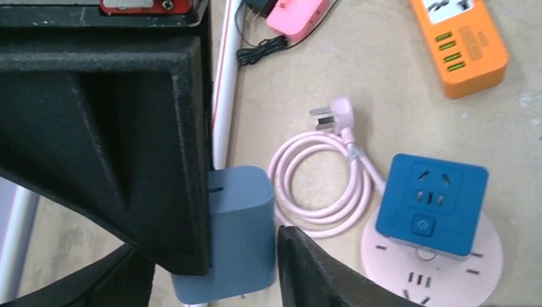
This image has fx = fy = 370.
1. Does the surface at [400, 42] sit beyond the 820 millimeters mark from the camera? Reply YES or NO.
NO
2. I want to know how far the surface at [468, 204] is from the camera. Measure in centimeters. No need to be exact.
24
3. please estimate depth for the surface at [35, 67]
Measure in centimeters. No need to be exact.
7
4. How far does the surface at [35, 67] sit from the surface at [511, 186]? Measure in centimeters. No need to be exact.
34
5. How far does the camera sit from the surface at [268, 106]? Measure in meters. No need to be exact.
0.43
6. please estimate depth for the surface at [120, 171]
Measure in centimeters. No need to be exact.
10
